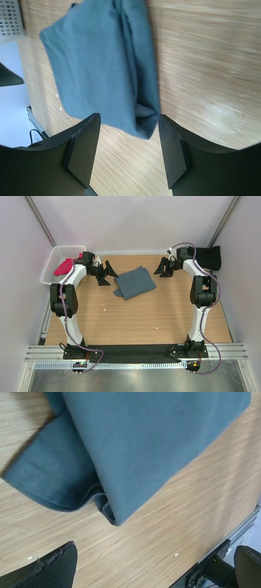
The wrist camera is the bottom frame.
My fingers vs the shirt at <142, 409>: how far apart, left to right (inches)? left: 0.5
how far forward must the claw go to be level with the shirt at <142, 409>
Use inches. 4.6
